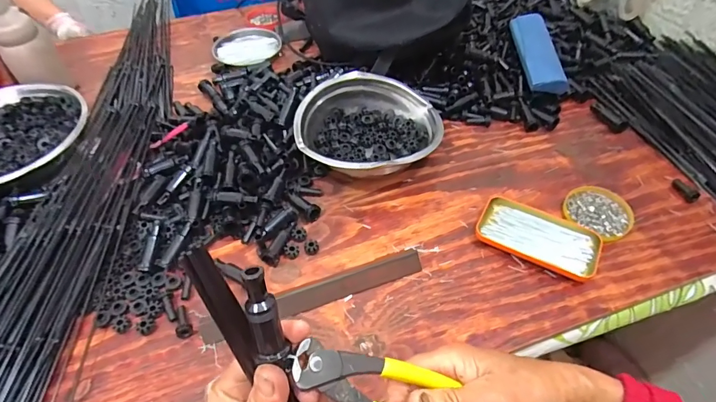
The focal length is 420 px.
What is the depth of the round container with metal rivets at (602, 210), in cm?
55.5
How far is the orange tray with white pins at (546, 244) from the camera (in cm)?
52.5
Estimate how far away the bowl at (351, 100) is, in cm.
61.7
